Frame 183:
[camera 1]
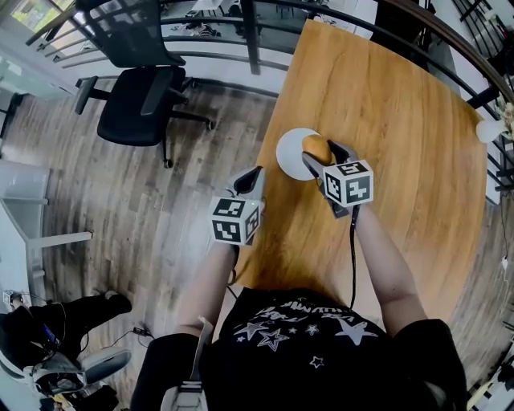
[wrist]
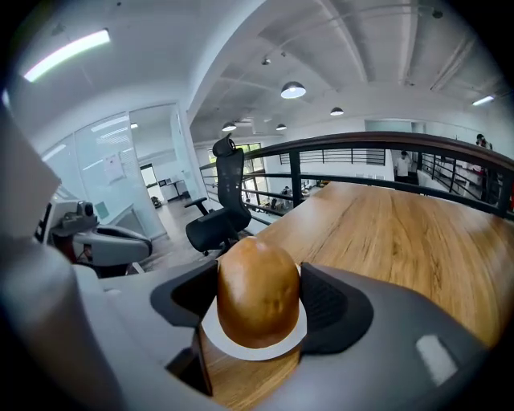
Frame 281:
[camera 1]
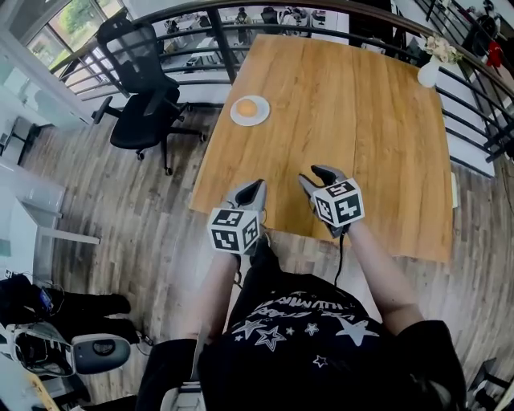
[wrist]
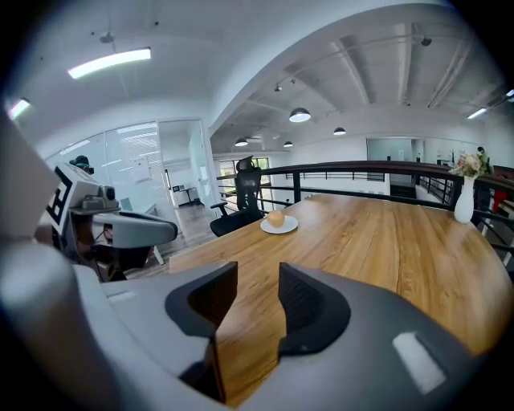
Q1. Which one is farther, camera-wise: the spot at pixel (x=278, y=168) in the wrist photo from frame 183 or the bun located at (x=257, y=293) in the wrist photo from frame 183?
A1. The spot at pixel (x=278, y=168) in the wrist photo from frame 183 is farther.

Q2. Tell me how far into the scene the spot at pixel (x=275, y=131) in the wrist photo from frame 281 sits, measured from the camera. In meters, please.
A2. The camera is 5.76 m from the spot at pixel (x=275, y=131) in the wrist photo from frame 281.

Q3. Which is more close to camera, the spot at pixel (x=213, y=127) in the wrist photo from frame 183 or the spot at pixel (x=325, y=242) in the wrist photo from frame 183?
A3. Pretty sure it's the spot at pixel (x=325, y=242) in the wrist photo from frame 183.

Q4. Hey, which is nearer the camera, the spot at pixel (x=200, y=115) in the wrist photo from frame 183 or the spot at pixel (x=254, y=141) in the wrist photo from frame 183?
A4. The spot at pixel (x=200, y=115) in the wrist photo from frame 183, it seems.

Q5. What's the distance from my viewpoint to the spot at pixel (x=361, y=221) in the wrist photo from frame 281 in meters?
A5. Estimated at 0.40 m.

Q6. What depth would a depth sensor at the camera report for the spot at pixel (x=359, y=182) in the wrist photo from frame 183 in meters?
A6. I'd estimate 0.49 m.

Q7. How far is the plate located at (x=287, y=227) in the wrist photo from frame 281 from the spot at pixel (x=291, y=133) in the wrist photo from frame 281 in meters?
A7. Approximately 7.60 m.

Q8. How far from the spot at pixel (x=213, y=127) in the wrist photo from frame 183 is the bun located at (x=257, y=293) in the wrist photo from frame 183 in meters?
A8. Straight line: 6.23 m.

